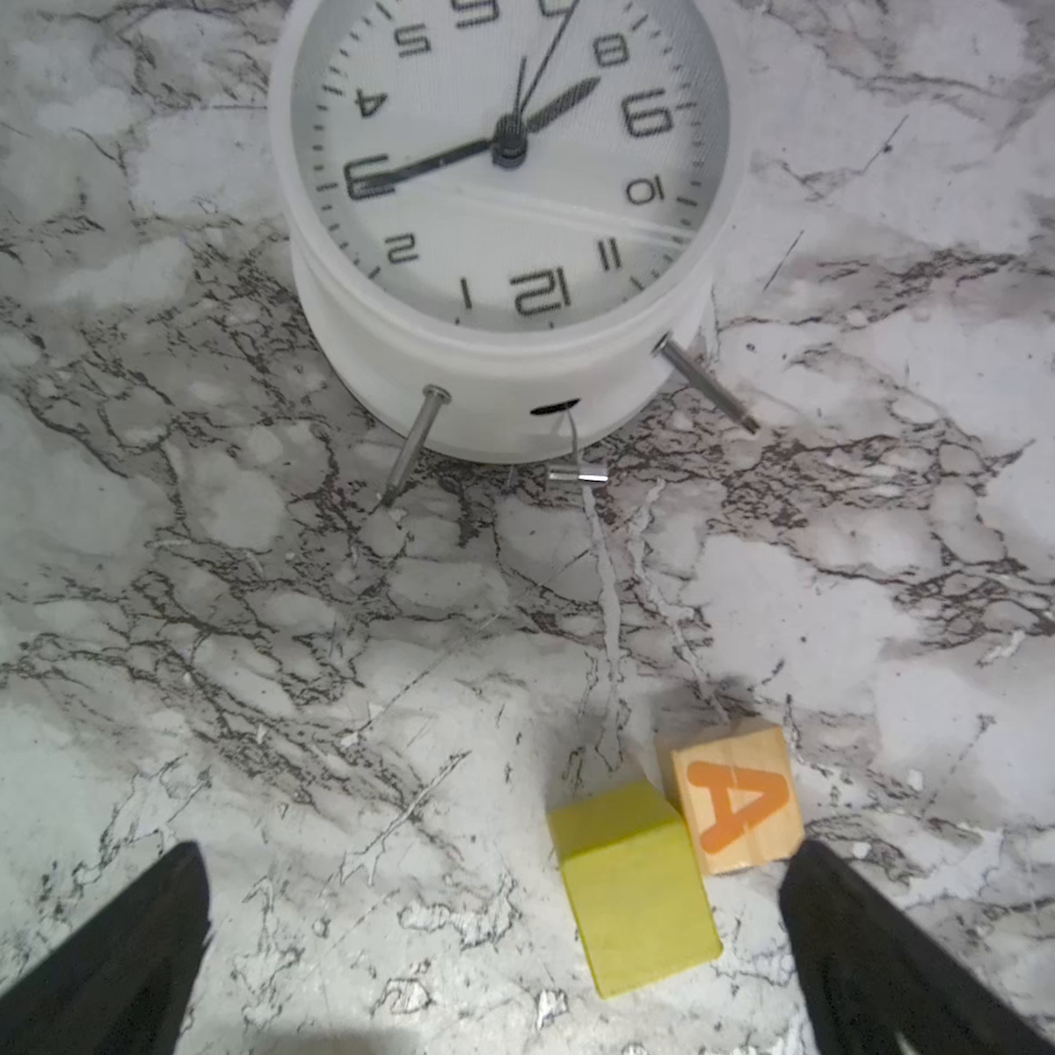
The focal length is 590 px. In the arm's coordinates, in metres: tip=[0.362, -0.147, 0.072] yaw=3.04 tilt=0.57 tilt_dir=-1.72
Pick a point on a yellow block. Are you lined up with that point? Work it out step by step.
Yellow block: at (621, 840)
Where the gripper would land: (477, 766)
Gap right in the image ≈ 0.032 m
Gap up in the image ≈ -0.009 m
Image right, in the arm's axes = (cos(yaw), sin(yaw)) = (cos(3.04), sin(3.04)) = (-0.995, 0.101)
Image up, in the arm's axes = (-sin(yaw), cos(yaw)) = (-0.101, -0.995)
Move = gap right × image right + gap up × image up = 0.032 × (-0.995, 0.101) + (-0.009) × (-0.101, -0.995) = (-0.031, 0.012) m
Target = tip + move = (0.362, -0.147) + (-0.031, 0.012) = (0.331, -0.135) m
Length of the move = √((-0.031)² + 0.012²) = 0.033 m
Lined up (within 0.02 m)? 0.033 ≥ 0.02, so no
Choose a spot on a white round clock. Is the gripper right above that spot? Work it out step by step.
White round clock: at (509, 144)
Where the gripper would land: (477, 766)
Gap right in the image ≈ 0.006 m
Gap up in the image ≈ 0.134 m
Image right, in the arm's axes = (cos(yaw), sin(yaw)) = (cos(3.04), sin(3.04)) = (-0.995, 0.101)
Image up, in the arm's axes = (-sin(yaw), cos(yaw)) = (-0.101, -0.995)
Move = gap right × image right + gap up × image up = 0.006 × (-0.995, 0.101) + 0.134 × (-0.101, -0.995) = (-0.020, -0.133) m
Target = tip + move = (0.362, -0.147) + (-0.020, -0.133) = (0.342, -0.280) m
Length of the move = √((-0.020)² + (-0.133)²) = 0.134 m
Lined up (within 0.02 m)? 0.134 ≥ 0.02, so no
